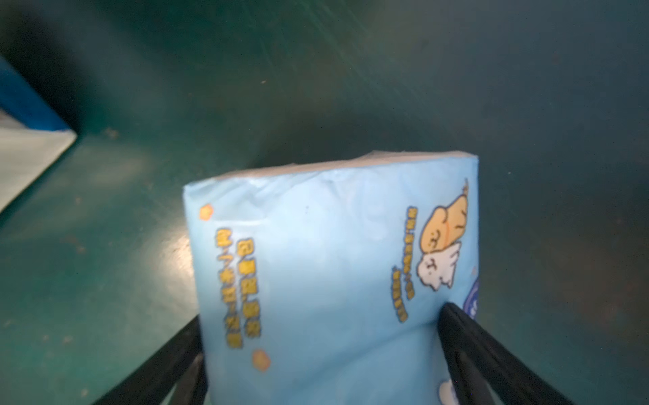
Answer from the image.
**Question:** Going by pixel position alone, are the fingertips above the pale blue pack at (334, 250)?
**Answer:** No.

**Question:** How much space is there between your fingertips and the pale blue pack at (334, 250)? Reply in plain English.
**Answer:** About 0.045 meters straight-line.

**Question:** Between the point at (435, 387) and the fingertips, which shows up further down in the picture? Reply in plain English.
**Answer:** In the picture, the point at (435, 387) appears further down.

